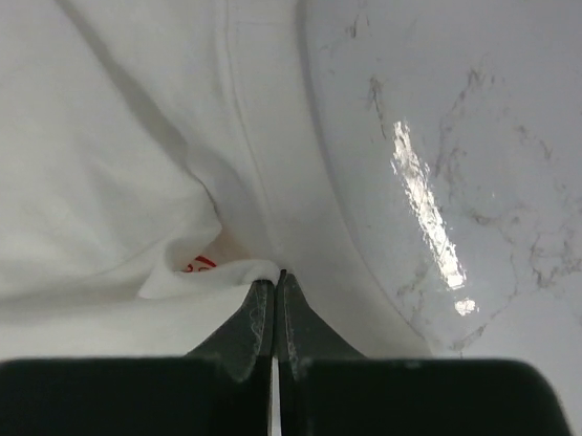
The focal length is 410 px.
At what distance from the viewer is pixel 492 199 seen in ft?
0.477

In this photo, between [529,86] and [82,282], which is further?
[82,282]

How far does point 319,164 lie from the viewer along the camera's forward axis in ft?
0.489

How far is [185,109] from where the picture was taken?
14.7 cm

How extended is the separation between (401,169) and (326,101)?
35mm

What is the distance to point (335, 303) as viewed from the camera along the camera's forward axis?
16.6cm

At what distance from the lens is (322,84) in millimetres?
141

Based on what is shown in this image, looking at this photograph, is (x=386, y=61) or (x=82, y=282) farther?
(x=82, y=282)

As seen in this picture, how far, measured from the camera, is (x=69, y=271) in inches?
6.83

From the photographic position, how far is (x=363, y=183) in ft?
0.490

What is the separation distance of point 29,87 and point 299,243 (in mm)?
117

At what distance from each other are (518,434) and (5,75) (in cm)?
18.6

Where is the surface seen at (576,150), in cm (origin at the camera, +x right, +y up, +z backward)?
(9.5, 2.2, -13.7)

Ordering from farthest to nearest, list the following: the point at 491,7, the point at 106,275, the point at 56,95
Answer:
the point at 106,275, the point at 56,95, the point at 491,7

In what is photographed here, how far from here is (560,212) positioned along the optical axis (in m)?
0.144

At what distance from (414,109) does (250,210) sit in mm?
69

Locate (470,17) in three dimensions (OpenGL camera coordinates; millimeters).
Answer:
(56, 63, -129)

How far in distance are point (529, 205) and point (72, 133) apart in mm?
170

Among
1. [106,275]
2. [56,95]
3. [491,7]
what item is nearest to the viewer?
[491,7]

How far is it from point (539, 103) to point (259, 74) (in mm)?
92

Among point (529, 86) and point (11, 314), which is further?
point (11, 314)

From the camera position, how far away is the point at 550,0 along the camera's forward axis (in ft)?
0.411

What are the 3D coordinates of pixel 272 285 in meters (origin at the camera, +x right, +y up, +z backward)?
(-0.006, -0.021, -0.130)
